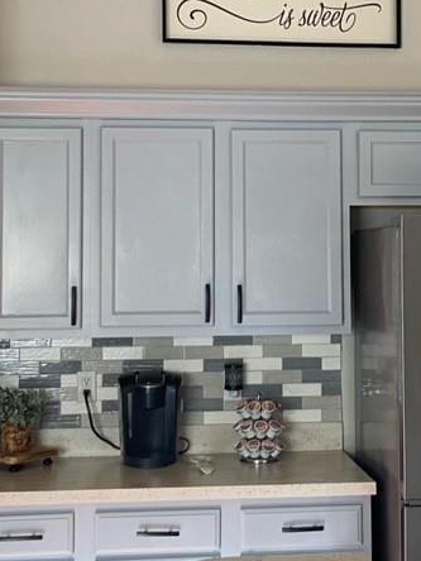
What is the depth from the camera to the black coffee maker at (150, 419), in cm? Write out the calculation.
Edges: (150, 370), (150, 469)
Actual span across the view: about 33.4 cm
Apparent span = 469 - 370 = 99 px
Focal length: about 1050 px
Depth = focal length * actual span / apparent span = 1050 * 33.4 / 99 = 354.2 cm
